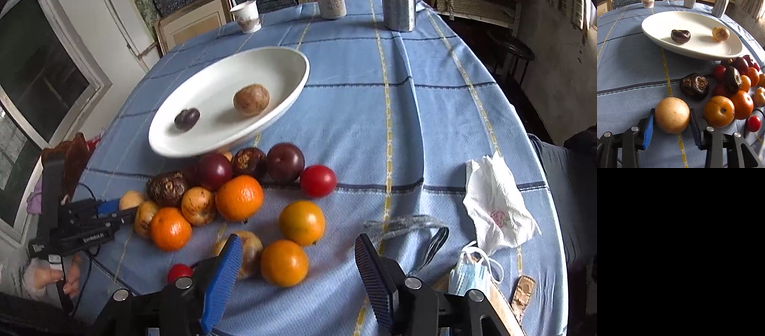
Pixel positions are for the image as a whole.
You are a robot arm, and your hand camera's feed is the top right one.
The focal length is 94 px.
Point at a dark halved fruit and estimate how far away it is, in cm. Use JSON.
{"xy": [694, 86], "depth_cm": 12.8}
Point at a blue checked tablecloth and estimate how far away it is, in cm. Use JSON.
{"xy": [612, 73], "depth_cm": 15.0}
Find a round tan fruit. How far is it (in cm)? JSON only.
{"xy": [672, 115], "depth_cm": 9.7}
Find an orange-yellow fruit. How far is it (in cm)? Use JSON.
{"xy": [719, 113], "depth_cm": 10.2}
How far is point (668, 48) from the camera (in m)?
0.141
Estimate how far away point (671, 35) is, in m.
0.165
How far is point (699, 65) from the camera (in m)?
0.176
